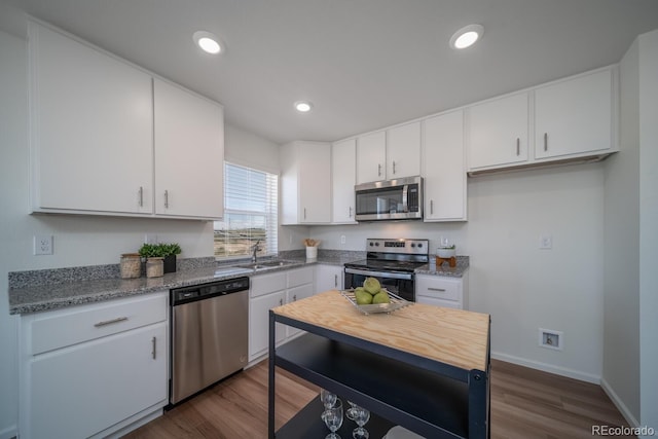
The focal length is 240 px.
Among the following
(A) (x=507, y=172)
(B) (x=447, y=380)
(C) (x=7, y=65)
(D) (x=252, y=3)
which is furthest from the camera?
(A) (x=507, y=172)

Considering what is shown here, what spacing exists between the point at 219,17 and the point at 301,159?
1.88 meters

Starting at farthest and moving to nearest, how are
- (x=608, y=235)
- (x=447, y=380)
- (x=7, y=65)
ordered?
(x=608, y=235) > (x=7, y=65) > (x=447, y=380)

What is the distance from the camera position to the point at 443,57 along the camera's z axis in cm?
173

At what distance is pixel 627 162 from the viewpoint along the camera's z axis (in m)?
1.71

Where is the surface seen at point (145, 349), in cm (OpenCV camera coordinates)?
(-122, 86, 162)

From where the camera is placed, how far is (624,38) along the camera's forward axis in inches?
62.1

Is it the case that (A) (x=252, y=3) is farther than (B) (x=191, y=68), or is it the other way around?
(B) (x=191, y=68)

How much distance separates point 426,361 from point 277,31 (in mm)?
1883

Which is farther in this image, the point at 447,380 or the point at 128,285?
the point at 128,285

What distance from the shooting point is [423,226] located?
2936 mm

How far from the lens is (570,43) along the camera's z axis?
1613 millimetres

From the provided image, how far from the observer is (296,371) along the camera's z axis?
1.11 meters

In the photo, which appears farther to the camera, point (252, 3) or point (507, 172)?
point (507, 172)

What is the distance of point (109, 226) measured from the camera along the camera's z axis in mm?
1931

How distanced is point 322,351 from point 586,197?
262 centimetres

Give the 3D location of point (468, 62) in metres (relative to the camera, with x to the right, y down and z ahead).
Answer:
(1.02, -1.15, 1.78)

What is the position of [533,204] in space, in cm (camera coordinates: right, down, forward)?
(197, -15, 235)

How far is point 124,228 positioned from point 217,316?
105 centimetres

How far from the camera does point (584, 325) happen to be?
2.15 meters

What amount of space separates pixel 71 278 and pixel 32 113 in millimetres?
1089

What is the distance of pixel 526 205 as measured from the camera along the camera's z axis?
2.38 meters

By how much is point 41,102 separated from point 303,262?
244 centimetres
